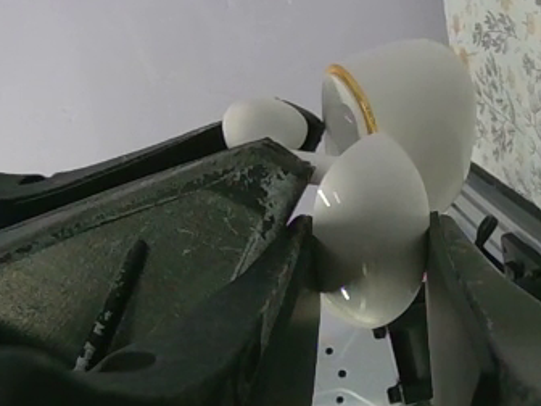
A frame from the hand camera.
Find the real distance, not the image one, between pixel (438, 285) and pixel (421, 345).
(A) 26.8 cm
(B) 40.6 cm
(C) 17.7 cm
(B) 40.6 cm
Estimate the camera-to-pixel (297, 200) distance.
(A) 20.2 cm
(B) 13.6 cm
(B) 13.6 cm
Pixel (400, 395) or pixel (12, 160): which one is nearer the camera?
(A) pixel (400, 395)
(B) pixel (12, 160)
(A) pixel (400, 395)
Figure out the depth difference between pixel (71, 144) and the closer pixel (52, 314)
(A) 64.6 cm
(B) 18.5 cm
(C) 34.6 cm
(A) 64.6 cm
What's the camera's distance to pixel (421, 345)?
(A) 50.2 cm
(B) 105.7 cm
(A) 50.2 cm
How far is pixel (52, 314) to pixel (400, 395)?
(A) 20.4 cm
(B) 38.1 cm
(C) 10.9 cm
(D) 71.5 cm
(B) 38.1 cm
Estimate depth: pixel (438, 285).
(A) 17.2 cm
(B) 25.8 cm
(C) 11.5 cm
(C) 11.5 cm
